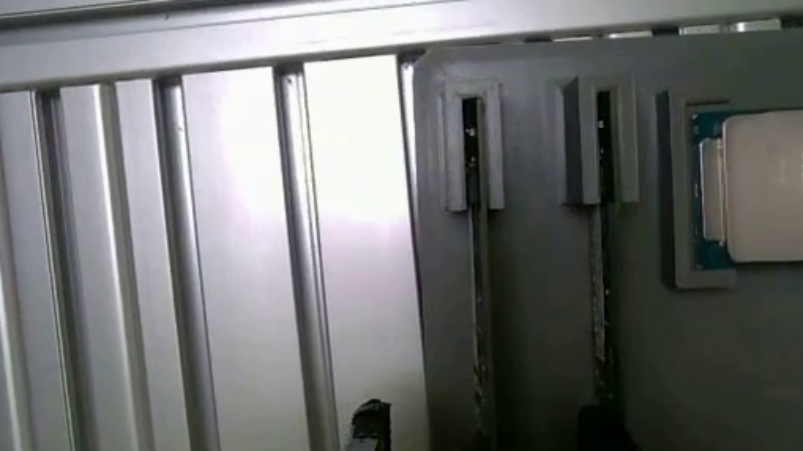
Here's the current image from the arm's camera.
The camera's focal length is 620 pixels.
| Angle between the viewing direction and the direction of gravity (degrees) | 5° |
